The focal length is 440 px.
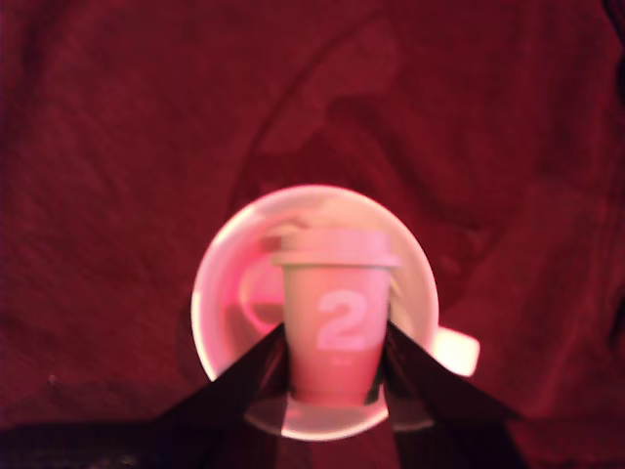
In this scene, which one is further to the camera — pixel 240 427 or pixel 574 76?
pixel 574 76

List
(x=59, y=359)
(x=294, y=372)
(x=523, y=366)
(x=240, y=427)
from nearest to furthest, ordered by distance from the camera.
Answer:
(x=240, y=427), (x=294, y=372), (x=59, y=359), (x=523, y=366)

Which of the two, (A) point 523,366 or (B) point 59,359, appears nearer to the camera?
(B) point 59,359

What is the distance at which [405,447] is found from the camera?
9.9 centimetres

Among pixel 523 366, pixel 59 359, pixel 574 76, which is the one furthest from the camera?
pixel 574 76

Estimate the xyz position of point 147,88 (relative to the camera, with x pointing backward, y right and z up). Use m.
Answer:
(-0.226, -0.086, 0.077)

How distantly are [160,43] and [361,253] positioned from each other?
0.610 feet

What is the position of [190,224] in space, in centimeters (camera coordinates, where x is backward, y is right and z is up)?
(-22.2, -6.3, 0.7)

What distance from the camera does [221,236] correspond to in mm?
146

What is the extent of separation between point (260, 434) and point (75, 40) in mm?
222

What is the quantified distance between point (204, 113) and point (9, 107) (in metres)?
0.093

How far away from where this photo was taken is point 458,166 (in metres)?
0.240

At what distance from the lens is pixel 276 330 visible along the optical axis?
122 mm

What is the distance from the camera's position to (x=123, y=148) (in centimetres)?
22.2

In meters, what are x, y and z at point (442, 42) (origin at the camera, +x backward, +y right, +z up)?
(-0.247, 0.071, 0.109)

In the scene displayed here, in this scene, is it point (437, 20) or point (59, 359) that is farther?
point (437, 20)

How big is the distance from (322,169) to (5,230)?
6.16 inches

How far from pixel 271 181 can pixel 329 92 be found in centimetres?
5.8

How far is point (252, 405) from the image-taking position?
8.6 cm

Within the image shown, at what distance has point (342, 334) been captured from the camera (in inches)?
4.26

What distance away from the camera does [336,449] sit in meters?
0.216

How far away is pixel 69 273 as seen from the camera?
212 mm

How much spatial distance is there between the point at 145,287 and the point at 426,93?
0.180m
